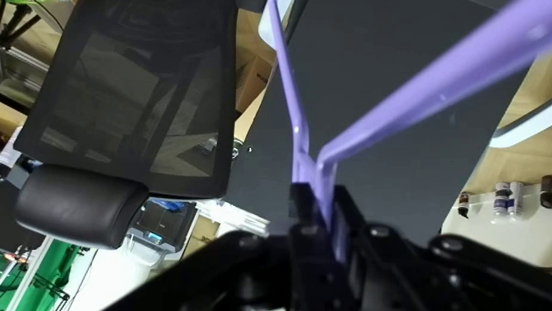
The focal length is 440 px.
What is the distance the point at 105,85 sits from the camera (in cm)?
96.2

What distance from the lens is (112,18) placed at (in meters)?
1.014

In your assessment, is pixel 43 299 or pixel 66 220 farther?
pixel 43 299

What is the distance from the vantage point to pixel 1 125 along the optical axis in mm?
1437

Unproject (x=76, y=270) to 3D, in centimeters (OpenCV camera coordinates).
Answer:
(-172.7, 99.5, 364.1)

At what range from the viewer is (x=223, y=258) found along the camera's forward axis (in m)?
0.111

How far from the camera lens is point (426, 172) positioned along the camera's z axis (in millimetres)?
888

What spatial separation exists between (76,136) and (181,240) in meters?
3.138

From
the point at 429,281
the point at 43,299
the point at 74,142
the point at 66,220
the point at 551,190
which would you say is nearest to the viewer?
the point at 429,281

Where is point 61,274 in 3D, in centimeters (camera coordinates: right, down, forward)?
(-175.8, 97.2, 343.8)

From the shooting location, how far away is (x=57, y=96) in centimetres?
96.3

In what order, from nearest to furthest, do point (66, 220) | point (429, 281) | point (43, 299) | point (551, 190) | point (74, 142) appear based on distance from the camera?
point (429, 281) → point (66, 220) → point (74, 142) → point (551, 190) → point (43, 299)

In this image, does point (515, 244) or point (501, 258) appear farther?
point (515, 244)

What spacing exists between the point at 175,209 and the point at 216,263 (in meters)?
4.137

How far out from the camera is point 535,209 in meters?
2.169

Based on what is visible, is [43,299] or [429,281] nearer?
[429,281]

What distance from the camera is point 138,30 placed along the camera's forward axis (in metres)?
1.000

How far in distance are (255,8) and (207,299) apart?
2.679 feet

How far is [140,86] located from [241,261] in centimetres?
91.6

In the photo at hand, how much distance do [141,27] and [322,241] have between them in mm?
990

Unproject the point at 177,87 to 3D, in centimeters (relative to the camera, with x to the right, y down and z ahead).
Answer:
(-21.6, -14.8, 94.3)

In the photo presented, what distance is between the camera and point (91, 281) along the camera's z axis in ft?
12.790

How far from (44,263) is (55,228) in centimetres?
295.4
